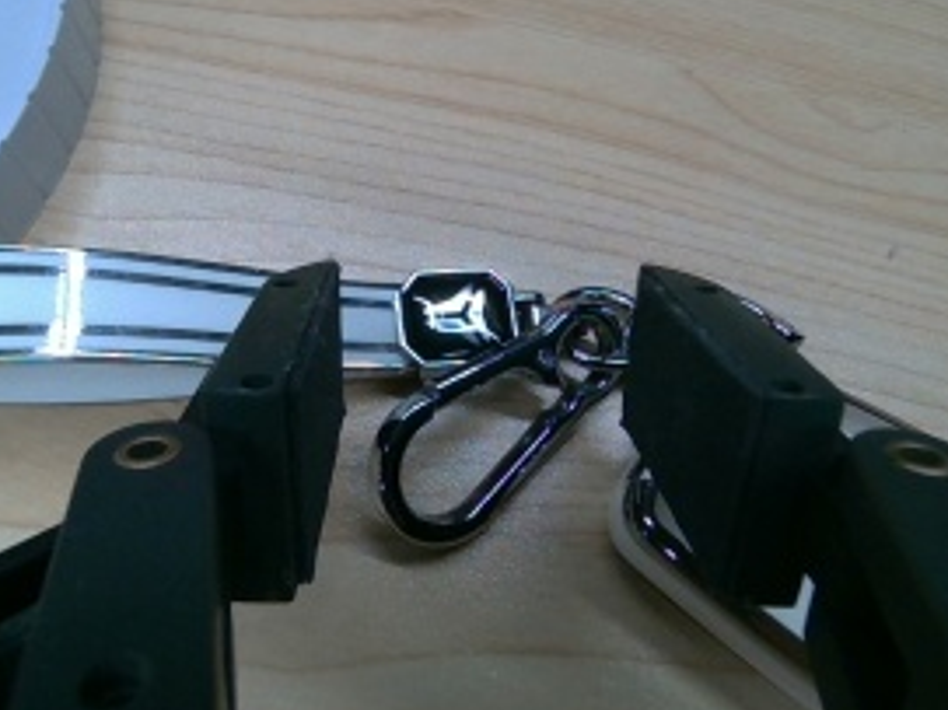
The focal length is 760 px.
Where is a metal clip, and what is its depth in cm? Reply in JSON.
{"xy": [568, 351], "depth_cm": 11.6}
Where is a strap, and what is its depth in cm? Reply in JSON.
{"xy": [15, 327], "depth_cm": 9.7}
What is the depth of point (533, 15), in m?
0.155
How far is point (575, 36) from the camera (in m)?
0.153
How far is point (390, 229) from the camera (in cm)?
13.2
